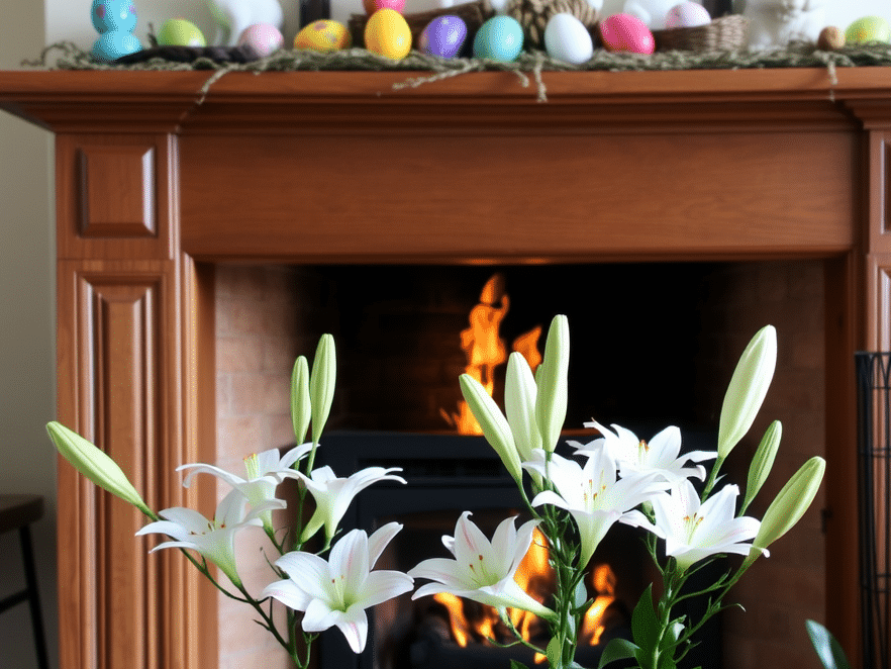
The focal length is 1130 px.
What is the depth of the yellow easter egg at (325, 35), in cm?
217.0
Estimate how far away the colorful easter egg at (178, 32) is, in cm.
218.2
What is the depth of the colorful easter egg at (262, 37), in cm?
214.5
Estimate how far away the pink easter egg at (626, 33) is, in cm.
213.5
